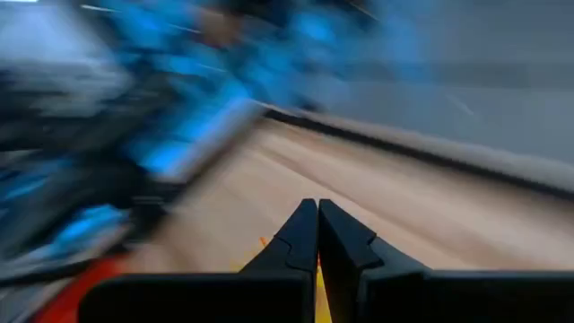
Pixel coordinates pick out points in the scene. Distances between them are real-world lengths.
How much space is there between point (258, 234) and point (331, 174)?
5.82 inches

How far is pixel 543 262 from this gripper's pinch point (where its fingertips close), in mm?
260

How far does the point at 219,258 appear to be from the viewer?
0.460m

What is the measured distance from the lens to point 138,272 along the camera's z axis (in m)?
0.544

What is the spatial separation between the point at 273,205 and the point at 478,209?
289 mm

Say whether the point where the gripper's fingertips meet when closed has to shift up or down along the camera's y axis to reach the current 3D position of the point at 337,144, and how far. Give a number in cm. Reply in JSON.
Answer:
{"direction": "up", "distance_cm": 4.8}

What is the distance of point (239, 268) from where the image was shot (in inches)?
16.79

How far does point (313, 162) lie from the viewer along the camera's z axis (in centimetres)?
50.4

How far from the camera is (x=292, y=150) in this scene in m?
0.561

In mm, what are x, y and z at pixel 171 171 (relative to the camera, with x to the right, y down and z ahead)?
(-312, 28, 748)

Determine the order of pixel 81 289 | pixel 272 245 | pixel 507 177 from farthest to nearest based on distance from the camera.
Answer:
pixel 81 289
pixel 507 177
pixel 272 245

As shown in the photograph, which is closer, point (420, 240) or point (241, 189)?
point (420, 240)

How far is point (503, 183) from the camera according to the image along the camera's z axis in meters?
0.312

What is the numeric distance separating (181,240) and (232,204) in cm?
11.9

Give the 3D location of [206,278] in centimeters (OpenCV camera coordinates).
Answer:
(-1.0, 1.4, 3.5)

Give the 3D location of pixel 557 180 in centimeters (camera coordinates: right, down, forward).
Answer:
(25.5, 1.9, 27.7)

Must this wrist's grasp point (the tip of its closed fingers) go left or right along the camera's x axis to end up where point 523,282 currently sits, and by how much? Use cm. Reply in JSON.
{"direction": "right", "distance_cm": 1.7}

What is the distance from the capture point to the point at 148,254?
56.9 centimetres

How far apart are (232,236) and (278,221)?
0.089m

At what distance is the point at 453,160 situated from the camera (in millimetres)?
354

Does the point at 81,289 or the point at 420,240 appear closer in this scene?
the point at 420,240

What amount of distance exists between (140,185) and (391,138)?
0.556 m

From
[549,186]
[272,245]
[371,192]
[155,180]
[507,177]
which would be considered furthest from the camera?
[155,180]

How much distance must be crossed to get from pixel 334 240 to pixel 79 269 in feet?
2.362

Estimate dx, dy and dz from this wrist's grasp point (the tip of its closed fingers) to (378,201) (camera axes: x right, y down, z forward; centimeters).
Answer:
(10.2, 3.4, 27.3)

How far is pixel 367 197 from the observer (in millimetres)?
395

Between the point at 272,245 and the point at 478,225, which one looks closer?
the point at 272,245
